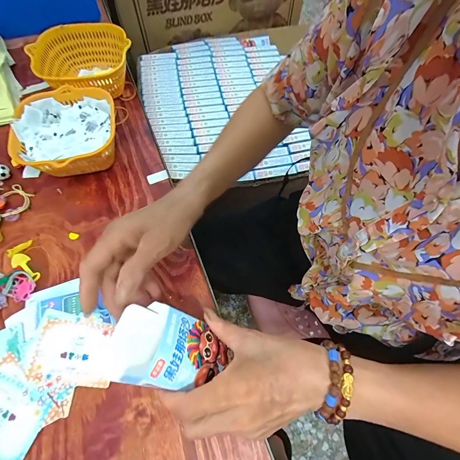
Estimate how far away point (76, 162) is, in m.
0.349
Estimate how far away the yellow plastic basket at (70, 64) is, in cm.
44.4
